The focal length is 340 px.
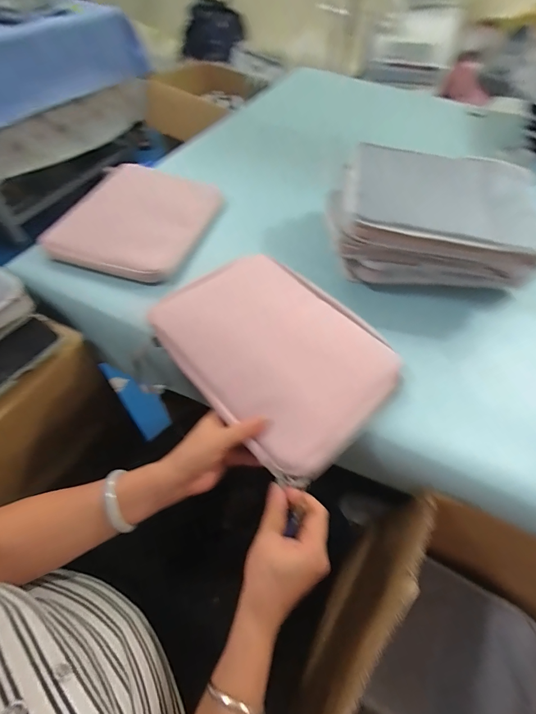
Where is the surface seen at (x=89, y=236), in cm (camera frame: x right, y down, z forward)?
(-28.0, -19.0, 53.1)

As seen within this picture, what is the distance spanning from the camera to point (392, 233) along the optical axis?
483mm

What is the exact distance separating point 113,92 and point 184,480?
1.834m

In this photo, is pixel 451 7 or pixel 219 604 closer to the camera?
pixel 219 604

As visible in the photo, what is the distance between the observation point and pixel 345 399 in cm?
39.4

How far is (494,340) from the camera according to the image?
0.502 m

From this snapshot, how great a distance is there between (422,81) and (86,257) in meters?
1.909

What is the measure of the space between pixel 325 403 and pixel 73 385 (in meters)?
0.374

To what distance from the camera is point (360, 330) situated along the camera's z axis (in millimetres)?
446

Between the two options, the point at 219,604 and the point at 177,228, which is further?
the point at 177,228

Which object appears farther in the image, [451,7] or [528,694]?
[451,7]

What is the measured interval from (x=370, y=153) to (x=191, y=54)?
2.122 metres

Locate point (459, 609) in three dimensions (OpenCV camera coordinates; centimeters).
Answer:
(30.7, 40.5, 54.2)

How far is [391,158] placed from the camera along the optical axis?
22.82 inches

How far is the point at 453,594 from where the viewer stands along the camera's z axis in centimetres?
55.5

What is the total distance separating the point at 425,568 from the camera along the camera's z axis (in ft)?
1.890

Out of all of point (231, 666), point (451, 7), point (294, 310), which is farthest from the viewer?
point (451, 7)

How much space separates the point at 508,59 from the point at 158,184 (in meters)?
1.888

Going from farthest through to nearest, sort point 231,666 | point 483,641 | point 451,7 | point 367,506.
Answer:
point 451,7 > point 367,506 > point 483,641 > point 231,666

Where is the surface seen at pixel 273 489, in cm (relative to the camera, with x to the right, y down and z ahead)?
(0.6, 14.5, 37.1)

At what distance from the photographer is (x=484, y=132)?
3.356 ft

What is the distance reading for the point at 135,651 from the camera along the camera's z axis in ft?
1.118

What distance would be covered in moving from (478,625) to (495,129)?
124.5 cm
